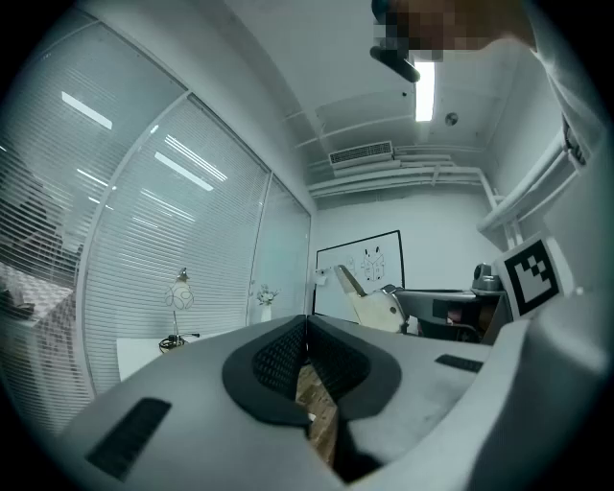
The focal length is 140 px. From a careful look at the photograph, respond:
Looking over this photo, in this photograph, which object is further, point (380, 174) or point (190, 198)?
point (380, 174)

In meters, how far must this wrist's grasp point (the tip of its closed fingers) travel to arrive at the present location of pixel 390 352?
0.066

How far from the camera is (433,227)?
69.84 inches

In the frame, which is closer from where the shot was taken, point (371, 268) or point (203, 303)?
point (203, 303)

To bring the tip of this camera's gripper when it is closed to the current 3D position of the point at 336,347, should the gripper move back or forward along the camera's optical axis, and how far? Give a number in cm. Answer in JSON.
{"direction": "back", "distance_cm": 3.9}

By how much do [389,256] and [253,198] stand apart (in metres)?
1.371

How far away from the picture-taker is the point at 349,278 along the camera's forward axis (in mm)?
196

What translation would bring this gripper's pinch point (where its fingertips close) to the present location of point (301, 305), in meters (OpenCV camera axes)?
(-0.081, 0.796, 1.830)

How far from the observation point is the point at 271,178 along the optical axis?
1.460 metres

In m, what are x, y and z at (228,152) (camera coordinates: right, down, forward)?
(-0.643, -0.761, 0.990)

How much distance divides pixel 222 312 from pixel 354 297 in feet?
3.439

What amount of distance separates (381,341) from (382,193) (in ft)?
9.063

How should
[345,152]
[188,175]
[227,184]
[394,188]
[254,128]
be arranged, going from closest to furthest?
[188,175]
[227,184]
[254,128]
[345,152]
[394,188]

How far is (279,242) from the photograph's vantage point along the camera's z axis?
5.195 ft

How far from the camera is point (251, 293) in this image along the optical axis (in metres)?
1.152

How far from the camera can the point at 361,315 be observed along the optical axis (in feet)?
0.552

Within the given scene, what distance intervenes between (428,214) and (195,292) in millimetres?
2930

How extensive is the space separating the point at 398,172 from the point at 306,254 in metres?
1.849

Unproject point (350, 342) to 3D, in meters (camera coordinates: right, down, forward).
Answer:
(0.023, 0.051, 0.065)

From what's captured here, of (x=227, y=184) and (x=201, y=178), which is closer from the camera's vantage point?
(x=201, y=178)

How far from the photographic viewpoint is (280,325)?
0.295ft

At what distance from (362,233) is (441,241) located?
1.232 meters

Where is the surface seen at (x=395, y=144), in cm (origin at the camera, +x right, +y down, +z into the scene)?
(149.9, -170.6, 192.8)

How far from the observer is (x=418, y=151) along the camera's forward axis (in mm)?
1704

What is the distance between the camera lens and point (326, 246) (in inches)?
95.17

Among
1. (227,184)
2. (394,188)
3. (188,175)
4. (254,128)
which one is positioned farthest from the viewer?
(394,188)

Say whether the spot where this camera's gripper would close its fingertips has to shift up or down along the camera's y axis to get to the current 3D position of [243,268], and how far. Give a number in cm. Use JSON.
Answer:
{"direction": "down", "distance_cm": 13.3}
